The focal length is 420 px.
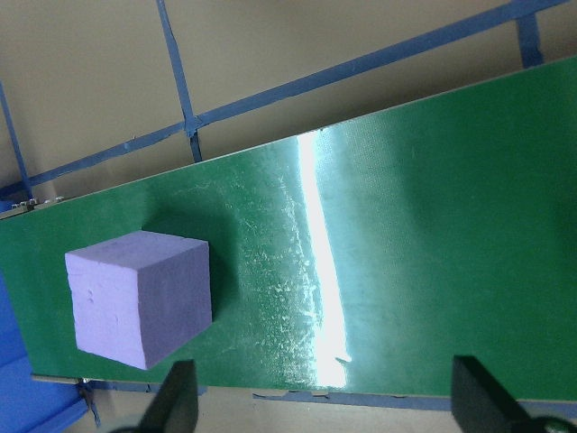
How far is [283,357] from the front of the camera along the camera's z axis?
25.4 centimetres

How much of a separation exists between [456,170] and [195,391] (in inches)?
5.64

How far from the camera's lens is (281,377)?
0.256 meters

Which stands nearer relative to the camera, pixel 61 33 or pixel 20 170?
pixel 61 33

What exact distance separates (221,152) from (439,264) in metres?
0.196

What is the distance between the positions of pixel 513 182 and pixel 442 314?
71mm

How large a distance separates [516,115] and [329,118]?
0.433 feet

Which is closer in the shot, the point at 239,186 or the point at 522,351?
the point at 522,351

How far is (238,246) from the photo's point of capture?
253mm

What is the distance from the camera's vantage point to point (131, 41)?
0.350m

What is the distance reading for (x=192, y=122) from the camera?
33.7 cm

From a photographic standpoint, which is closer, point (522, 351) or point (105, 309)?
point (522, 351)

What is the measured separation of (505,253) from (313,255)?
0.312 ft

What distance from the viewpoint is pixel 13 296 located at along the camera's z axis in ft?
1.203

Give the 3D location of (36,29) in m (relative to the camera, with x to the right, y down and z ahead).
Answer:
(-0.246, -0.179, 0.398)

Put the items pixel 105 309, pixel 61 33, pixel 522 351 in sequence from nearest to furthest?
pixel 522 351 → pixel 105 309 → pixel 61 33

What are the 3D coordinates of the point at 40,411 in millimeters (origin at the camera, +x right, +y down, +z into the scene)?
(-247, 192, 406)

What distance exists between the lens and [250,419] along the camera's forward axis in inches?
14.63

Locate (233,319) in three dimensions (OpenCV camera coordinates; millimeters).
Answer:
(-38, 66, 266)

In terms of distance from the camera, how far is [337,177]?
0.217m

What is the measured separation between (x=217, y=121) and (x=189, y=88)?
36mm

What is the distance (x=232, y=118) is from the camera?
1.053 ft

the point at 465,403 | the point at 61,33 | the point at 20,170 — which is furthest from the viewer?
the point at 20,170
